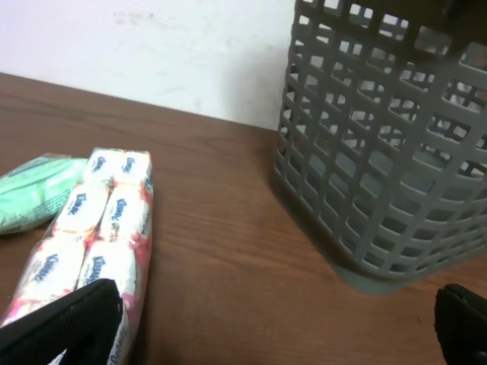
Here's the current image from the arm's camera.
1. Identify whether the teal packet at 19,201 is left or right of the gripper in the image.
left
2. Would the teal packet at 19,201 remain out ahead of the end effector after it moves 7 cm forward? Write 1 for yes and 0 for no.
1
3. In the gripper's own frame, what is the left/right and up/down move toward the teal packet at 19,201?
left 21.4 cm / down 6.1 cm
